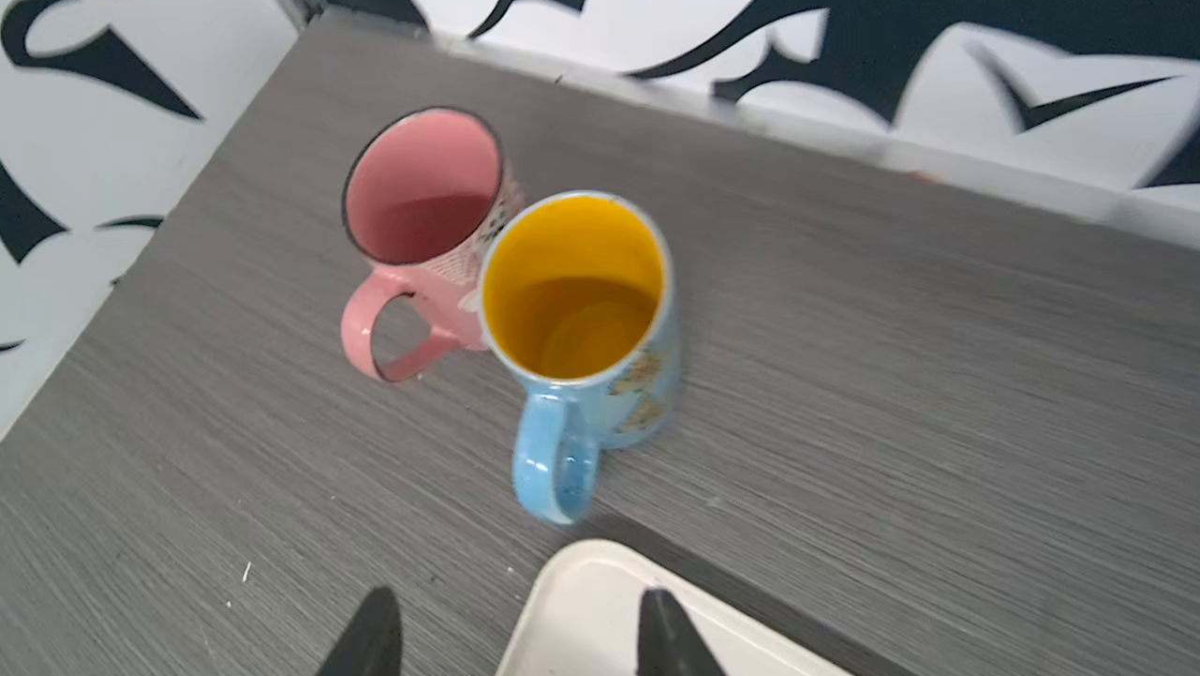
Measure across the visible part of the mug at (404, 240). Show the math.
Real span ~ 7.4 cm
Opposite edges: (345, 224), (482, 261)
Apparent span = sqrt((482 - 345)**2 + (261 - 224)**2) = 142 px
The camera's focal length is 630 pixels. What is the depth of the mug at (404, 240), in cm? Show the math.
Depth = focal length * real span / apparent span = 630 * 7.4 / 142 = 32.8 cm
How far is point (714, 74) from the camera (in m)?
0.45
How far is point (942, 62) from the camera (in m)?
0.35
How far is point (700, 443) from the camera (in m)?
0.34
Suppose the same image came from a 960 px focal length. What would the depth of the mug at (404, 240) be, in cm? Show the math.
Depth = focal length * real span / apparent span = 960 * 7.4 / 142 = 50.0 cm
